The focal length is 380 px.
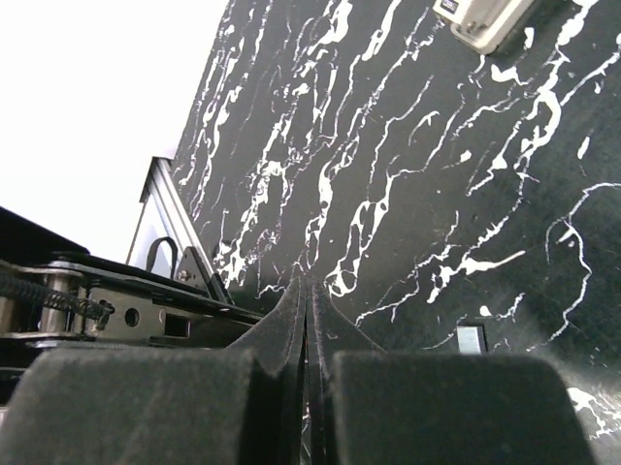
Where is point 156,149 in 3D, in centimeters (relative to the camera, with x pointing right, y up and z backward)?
(-25.5, 14.3, -62.5)

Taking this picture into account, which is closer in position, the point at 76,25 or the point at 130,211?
the point at 76,25

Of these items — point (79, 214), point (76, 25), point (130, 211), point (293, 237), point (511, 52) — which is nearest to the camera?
point (511, 52)

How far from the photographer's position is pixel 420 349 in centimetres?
24.0

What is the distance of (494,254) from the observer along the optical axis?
0.21 m

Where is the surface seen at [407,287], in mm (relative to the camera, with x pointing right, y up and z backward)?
(63, -34, -251)

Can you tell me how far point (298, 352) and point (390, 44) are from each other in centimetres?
26.2

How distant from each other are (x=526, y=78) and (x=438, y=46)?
66 mm

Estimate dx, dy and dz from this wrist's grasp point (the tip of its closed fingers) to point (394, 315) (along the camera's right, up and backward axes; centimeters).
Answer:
(5.8, -3.4, -10.8)

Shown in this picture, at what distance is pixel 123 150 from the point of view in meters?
0.60

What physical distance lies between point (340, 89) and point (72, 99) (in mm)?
415

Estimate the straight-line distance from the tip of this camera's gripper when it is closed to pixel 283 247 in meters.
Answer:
0.21

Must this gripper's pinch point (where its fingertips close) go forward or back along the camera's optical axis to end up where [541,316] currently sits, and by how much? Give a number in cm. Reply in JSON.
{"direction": "forward", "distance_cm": 4.0}

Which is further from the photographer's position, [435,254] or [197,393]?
[435,254]

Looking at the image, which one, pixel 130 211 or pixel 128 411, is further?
pixel 130 211

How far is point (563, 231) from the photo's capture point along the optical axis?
7.26 inches

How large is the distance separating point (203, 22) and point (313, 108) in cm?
30.5

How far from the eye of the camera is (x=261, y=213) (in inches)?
15.26

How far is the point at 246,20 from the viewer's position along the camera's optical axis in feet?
1.44

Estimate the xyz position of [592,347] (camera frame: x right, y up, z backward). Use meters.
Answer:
(0.129, -0.051, -0.172)

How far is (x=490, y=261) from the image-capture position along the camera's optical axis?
210 millimetres

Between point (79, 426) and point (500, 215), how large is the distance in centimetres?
21.8

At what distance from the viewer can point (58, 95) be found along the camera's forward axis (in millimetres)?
508

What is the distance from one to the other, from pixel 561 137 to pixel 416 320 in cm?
13.1

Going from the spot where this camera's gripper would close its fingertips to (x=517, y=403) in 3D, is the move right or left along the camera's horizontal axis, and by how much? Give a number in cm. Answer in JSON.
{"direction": "right", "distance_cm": 1.8}

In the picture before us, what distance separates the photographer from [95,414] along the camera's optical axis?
0.099 ft

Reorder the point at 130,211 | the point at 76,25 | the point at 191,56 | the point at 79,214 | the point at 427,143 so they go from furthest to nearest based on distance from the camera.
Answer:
the point at 130,211 → the point at 79,214 → the point at 191,56 → the point at 76,25 → the point at 427,143
